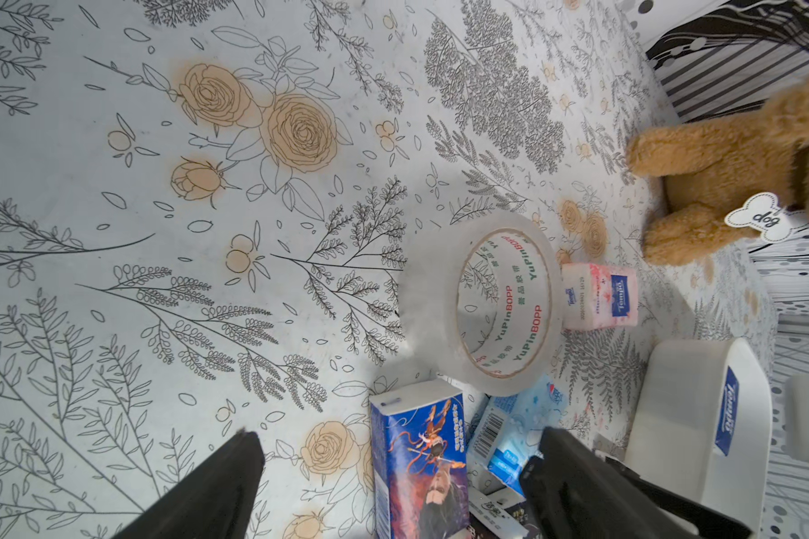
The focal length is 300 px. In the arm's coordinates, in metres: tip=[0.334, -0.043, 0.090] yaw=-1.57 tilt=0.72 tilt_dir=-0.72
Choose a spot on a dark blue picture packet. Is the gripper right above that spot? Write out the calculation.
Dark blue picture packet: pixel (420, 467)
Going straight down, the gripper lands at: (321, 378)
Offset right in the image ≈ 0.044 m
Offset up in the image ≈ -0.042 m
Image right, in the arm's axes = (cos(yaw), sin(yaw)) = (cos(-1.57), sin(-1.57)) = (0.001, -1.000)
Image up, in the arm's axes = (-sin(yaw), cos(yaw)) = (1.000, 0.001)
Move = offset right × image right + offset up × image up = 0.044 × (0.001, -1.000) + (-0.042) × (1.000, 0.001) = (-0.042, -0.044) m
Goal = tip + move = (0.334, -0.043) + (-0.042, -0.044) = (0.292, -0.087) m
Length of the move = √((-0.042)² + (-0.044)²) = 0.061 m
Lined up (within 0.02 m)? 0.061 ≥ 0.02, so no
